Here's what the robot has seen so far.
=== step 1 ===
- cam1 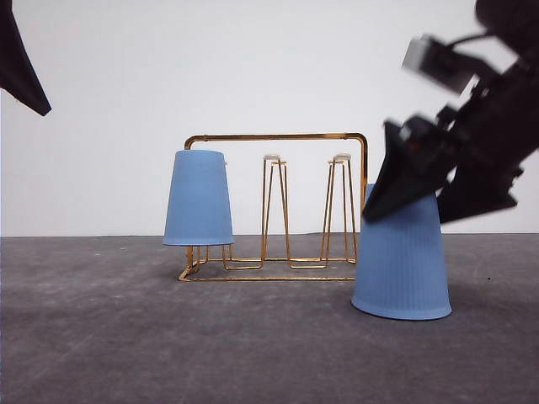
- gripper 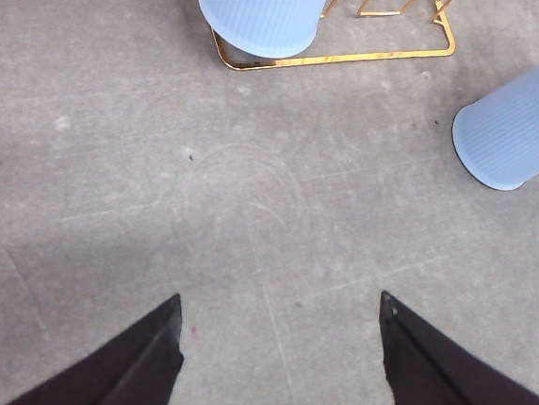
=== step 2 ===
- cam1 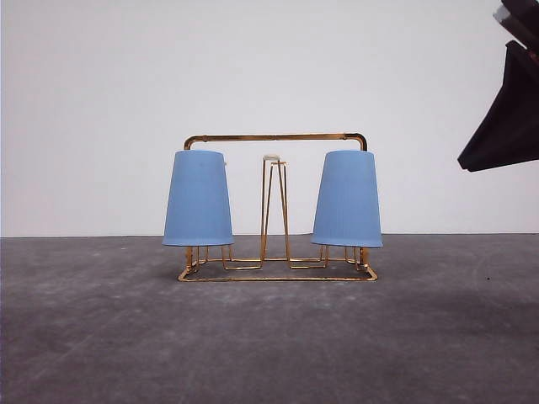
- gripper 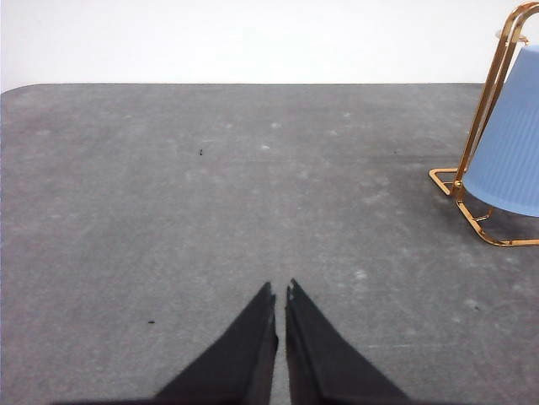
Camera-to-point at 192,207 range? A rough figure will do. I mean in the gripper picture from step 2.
14 inches
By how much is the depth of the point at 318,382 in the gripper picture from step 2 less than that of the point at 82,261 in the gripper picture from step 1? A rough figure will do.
7 inches
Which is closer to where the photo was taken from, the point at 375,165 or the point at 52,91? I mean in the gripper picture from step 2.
the point at 375,165
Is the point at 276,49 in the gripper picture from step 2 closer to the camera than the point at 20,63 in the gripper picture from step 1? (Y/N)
N
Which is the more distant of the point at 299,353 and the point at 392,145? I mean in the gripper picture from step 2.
the point at 392,145
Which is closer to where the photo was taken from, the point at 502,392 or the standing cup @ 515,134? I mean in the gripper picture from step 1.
the point at 502,392
